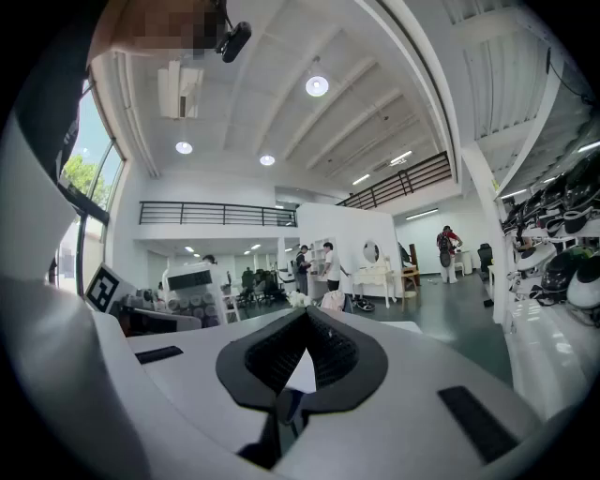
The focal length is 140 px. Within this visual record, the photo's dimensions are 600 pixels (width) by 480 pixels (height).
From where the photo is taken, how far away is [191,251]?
191.28 inches

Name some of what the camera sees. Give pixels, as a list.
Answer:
- calculator (186, 293)

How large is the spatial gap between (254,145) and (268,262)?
5.283m

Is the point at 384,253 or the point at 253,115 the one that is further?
the point at 253,115

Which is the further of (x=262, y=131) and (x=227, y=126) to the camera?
(x=262, y=131)

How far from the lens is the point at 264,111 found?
12.432ft

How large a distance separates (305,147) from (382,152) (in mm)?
3778

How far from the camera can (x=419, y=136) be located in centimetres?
438.6

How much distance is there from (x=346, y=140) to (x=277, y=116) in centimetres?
301.3

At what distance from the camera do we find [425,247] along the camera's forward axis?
13.675 feet

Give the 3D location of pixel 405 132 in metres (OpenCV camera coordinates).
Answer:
(4.381, -4.573, 4.461)

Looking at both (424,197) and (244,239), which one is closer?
(424,197)

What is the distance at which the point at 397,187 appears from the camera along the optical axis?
161.26 inches

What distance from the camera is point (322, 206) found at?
4.832 metres

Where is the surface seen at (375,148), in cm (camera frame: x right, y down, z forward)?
(337.2, -424.2, 559.9)

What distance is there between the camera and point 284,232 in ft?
18.431

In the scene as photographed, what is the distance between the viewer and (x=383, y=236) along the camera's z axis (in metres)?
3.150

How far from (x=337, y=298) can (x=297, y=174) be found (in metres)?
6.543
